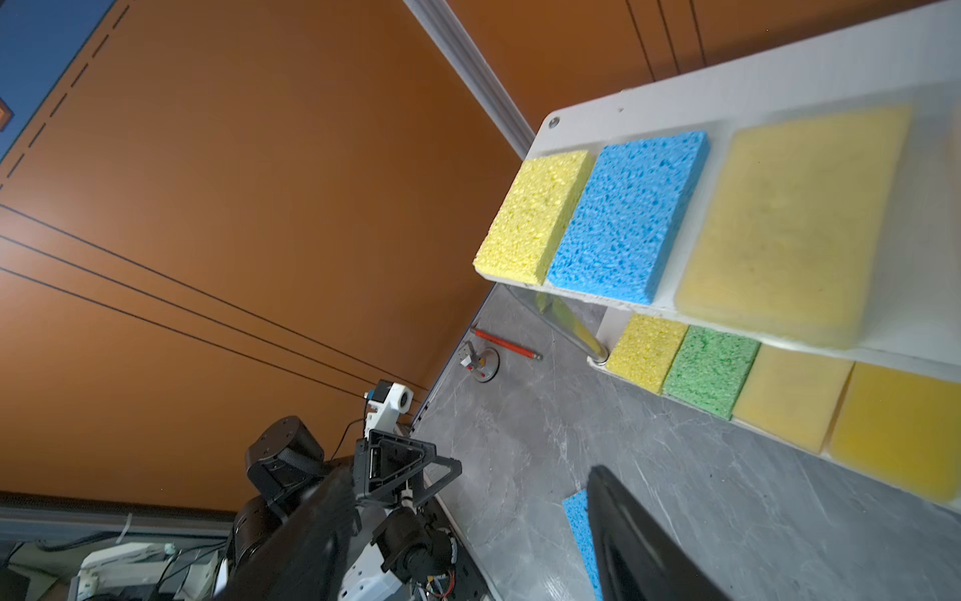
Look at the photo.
Query: Does the whitish sponge at (782, 259) fail to be nearer the lens than the pale yellow sponge at (515, 255)?
Result: no
Query: Suppose someone insists the whitish sponge at (782, 259) is not closer to the camera than the pale yellow sponge at (515, 255). Are they right or wrong?
Result: wrong
Query: A vertical partition drawn in the image halfway between the whitish sponge at (782, 259) and the pale yellow sponge at (515, 255) splits the picture in two. Which part holds the whitish sponge at (782, 259): left or right?
Result: right
Query: If a strip of tape covers one side edge of the picture far enough to hide the whitish sponge at (782, 259) but not the pale yellow sponge at (515, 255), which edge is it on: right or left?
Result: right
